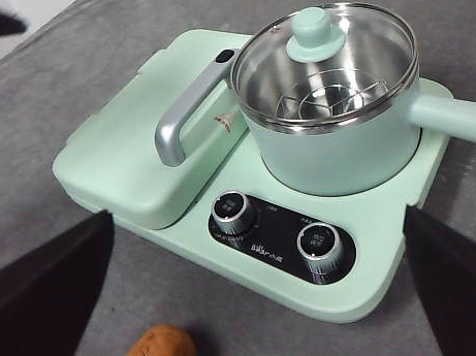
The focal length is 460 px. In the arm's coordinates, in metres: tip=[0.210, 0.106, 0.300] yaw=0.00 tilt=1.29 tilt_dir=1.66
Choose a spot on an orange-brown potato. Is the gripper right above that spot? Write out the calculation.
Orange-brown potato: pixel (163, 343)
Spot straight below the gripper: below the picture
Gap right in the picture ≈ -0.147 m
Gap up in the picture ≈ 0.094 m
Picture right, in the arm's axes = (cos(yaw), sin(yaw)) = (cos(0.00), sin(0.00)) = (1.000, 0.000)
Picture up, in the arm's axes = (-sin(yaw), cos(yaw)) = (0.000, 1.000)
Move = gap right · picture right + gap up · picture up = -0.147 · (1.000, 0.000) + 0.094 · (0.000, 1.000) = (-0.147, 0.094) m
New position = tip + move = (0.210, 0.106) + (-0.147, 0.094) = (0.063, 0.200) m
Length of the move = √((-0.147)² + 0.094²) = 0.174 m
Lined up (within 0.02 m)? 0.174 ≥ 0.02, so no
